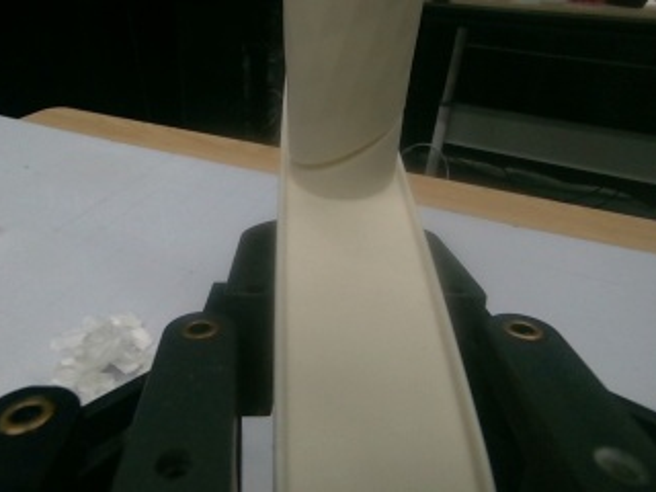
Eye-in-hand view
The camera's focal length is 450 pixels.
At what distance from the camera does the scraps @ 103,349 appear? (Unit: m) Number only. -> 0.222
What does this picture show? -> A dark gripper is around a long cream-coloured object with a rounded upper part, above a pale table with a small heap of whitish scraps on it.
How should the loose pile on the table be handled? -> Sweep or gather it gently so the light pieces don't scatter.
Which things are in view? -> Cream object, dark gripper parts, whitish scraps, table with wood-coloured edge
Where along the depth axis is point 58,95, counting from the camera? (Unit: m) Number only. -> 1.151
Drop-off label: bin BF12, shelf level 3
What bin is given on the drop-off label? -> Bin BF12
For my depth test, please say which of point 29,89 and point 267,232 is the farther object. -> point 29,89
